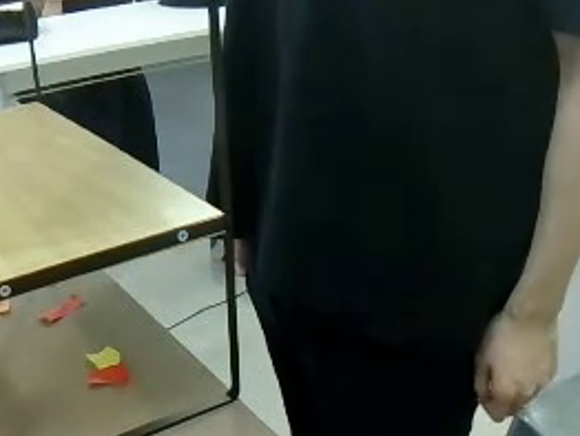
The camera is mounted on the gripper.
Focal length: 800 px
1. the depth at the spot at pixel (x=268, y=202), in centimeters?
I'd say 73.5 cm.
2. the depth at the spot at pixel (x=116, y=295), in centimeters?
I'd say 77.9 cm.
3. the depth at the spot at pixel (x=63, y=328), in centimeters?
I'd say 72.1 cm.
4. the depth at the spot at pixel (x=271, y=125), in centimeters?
I'd say 73.9 cm.
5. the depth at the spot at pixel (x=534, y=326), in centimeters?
I'd say 63.9 cm.
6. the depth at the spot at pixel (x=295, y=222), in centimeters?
I'd say 70.1 cm.
